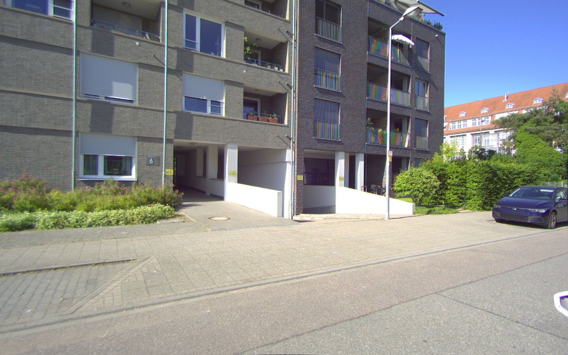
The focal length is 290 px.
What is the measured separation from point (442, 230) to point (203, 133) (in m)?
10.8

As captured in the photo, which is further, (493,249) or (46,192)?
(46,192)

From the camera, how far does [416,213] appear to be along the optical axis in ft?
41.5

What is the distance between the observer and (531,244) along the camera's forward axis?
7.40m

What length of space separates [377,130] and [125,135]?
15.4m

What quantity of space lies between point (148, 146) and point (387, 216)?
10.6 metres

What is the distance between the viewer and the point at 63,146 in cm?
1135

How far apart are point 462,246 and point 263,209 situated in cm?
672

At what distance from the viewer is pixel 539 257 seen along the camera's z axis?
6094 mm

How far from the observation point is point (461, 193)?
1605 centimetres

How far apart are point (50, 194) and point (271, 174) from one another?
1107 cm

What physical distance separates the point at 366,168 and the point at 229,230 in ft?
52.5

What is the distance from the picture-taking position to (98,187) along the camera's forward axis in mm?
11005

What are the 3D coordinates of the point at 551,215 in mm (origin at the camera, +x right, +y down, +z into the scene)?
(9680, 1272, 10630)

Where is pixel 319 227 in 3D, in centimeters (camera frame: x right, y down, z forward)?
(99, 137, 857)

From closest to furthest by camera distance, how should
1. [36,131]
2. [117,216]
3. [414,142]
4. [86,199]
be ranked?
[117,216] → [86,199] → [36,131] → [414,142]

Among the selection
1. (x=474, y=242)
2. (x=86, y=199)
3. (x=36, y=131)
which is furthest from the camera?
(x=36, y=131)

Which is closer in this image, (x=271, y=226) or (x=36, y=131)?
(x=271, y=226)

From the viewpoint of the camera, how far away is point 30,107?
10789 millimetres

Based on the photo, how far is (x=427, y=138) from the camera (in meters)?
22.9

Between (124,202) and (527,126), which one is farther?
(527,126)

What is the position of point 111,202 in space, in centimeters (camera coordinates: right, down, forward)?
(-569, 72, 950)

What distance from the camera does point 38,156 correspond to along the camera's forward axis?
1098 cm
